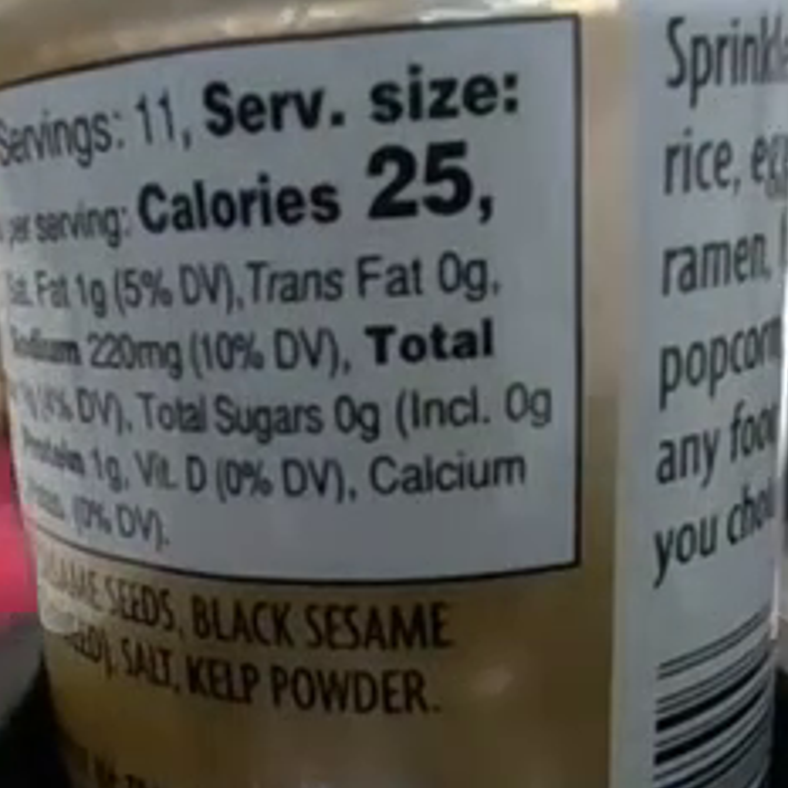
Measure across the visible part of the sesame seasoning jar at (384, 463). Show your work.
Physical size ≈ 5.3 cm
Edges: (18, 463), (782, 463)
Size in pixels = 782 - 18 = 764 px
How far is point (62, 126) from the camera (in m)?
0.06
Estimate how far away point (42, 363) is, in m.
0.07
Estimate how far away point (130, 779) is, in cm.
7.6
